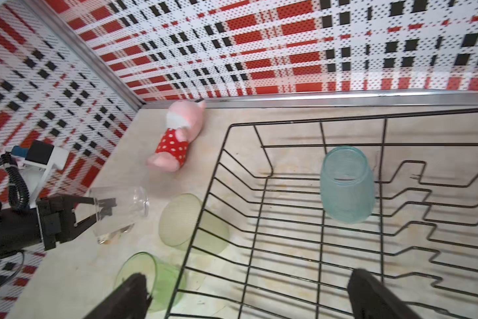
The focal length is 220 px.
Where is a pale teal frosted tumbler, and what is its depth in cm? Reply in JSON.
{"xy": [348, 190], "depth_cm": 26.5}
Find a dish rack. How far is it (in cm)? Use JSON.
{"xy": [455, 240], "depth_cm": 29.2}
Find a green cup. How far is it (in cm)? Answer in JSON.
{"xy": [162, 273], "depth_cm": 34.8}
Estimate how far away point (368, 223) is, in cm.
34.1
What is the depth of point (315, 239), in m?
0.359
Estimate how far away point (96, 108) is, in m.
0.738
